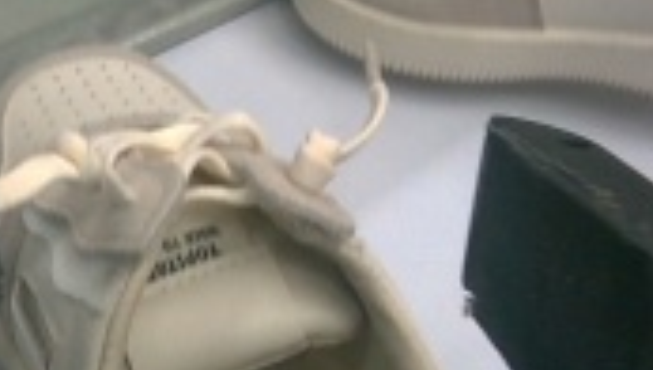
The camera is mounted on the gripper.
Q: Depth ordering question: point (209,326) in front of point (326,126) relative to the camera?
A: Yes.
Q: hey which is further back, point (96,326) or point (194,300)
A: Point (194,300).
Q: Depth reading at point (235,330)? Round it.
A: ~15 cm.
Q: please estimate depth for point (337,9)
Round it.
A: ~27 cm.
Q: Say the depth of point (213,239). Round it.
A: ~15 cm.
